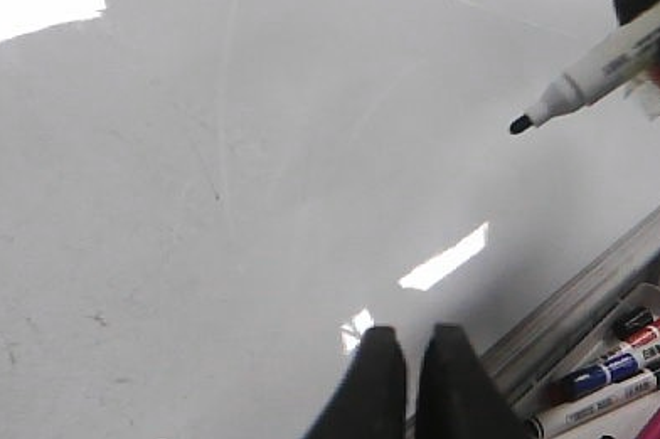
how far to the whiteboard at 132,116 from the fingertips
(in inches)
around 8.0 in
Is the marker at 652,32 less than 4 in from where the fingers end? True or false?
false
